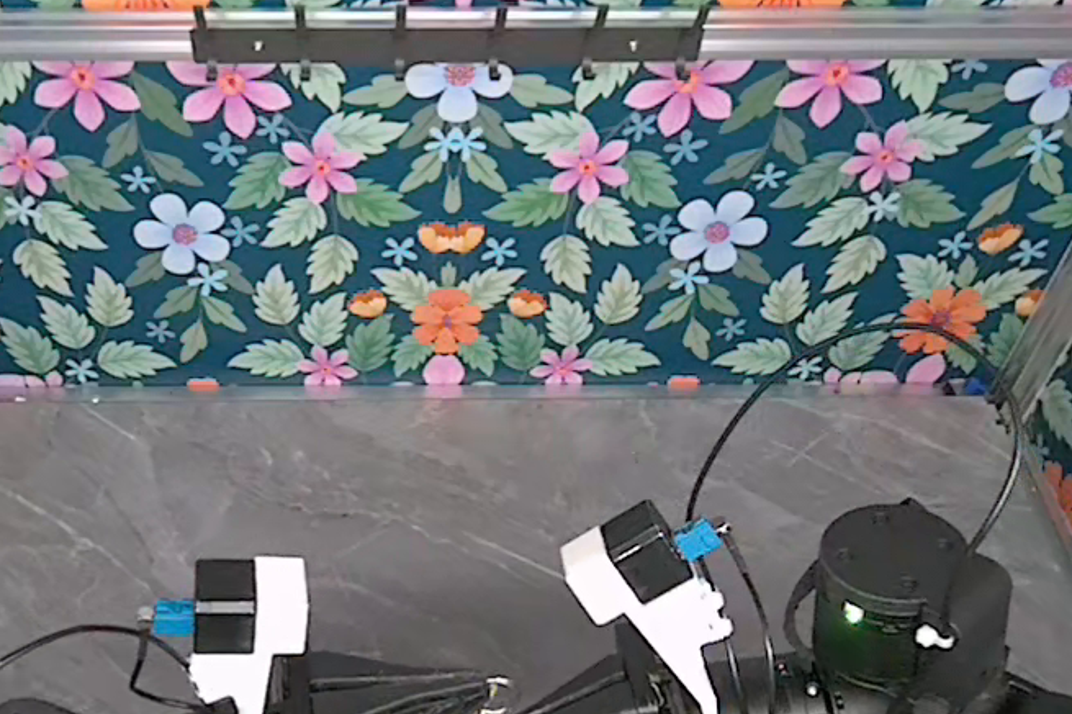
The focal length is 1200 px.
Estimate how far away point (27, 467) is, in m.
1.183
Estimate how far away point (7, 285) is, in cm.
116.3
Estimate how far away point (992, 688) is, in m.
0.510
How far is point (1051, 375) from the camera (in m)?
1.217
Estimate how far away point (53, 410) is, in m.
1.226
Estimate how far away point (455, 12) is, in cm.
96.1
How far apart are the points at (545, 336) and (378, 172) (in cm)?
25.8
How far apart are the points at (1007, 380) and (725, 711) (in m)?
0.894
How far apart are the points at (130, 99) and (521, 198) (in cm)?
35.5
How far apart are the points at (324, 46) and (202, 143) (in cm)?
16.6
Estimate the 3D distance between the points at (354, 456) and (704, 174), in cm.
41.8
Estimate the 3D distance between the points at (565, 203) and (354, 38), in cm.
26.8
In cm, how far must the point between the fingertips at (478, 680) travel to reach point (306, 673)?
7.8
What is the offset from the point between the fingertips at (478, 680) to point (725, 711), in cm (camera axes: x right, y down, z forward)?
10.7, 1.1, -2.1
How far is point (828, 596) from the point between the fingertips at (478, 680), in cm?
15.6
